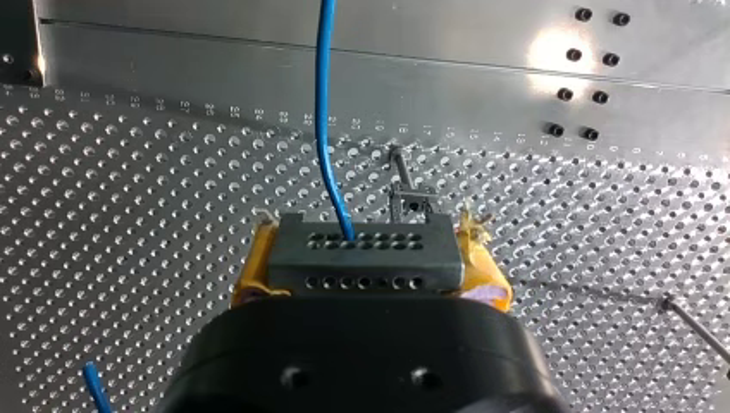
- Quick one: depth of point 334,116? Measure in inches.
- Estimated at 16.9 in.
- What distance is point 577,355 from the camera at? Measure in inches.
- Maybe 20.4 in.
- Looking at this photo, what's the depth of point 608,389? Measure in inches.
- 21.1 in from the camera.
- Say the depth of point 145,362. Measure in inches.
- 20.2 in, roughly.
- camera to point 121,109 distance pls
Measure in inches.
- Somewhere near 16.7 in.
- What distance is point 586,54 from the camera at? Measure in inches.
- Approximately 16.3 in.
